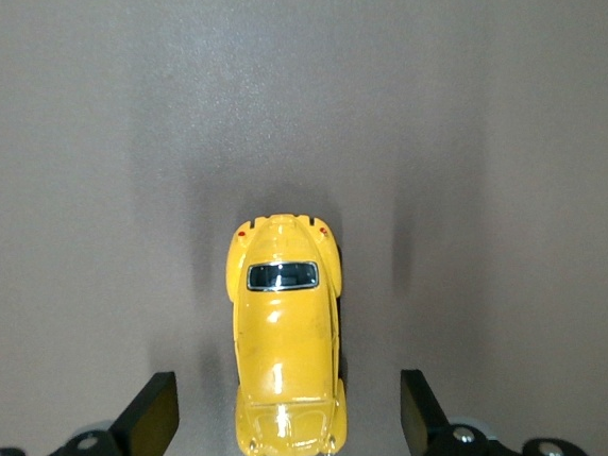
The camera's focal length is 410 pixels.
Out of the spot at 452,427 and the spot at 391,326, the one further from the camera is the spot at 391,326.
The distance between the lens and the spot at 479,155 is 17.9cm.
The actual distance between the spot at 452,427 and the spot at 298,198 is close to 10.7cm.
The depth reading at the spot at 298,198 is 18.0cm.
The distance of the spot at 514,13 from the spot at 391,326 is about 14.8cm.
